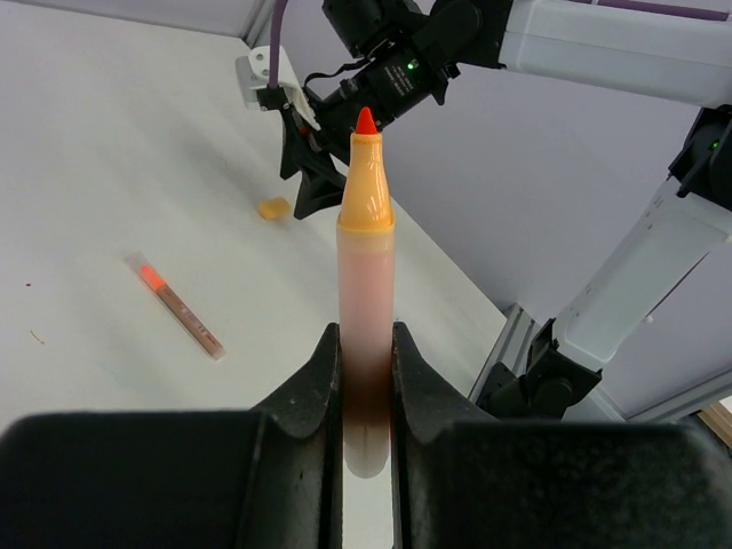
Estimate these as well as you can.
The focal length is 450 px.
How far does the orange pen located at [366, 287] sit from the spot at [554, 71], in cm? Looks like 34.4cm.
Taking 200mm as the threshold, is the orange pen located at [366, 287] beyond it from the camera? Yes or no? no
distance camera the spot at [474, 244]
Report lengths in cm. Its depth is about 83.0cm.
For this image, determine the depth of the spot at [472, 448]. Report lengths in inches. The camera is 1.5in from the spot at [472, 448].
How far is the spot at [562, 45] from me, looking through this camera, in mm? Depth: 355mm.
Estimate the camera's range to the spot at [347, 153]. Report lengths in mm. Roughly 440mm.
